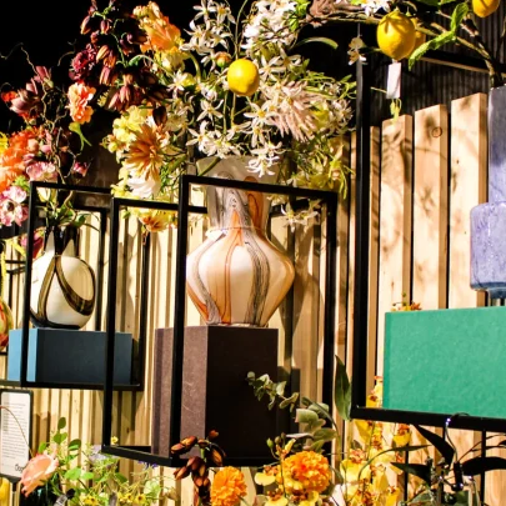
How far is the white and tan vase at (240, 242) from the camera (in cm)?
184.7
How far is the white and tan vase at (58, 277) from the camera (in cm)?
251.4
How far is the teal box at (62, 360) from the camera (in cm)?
250.4
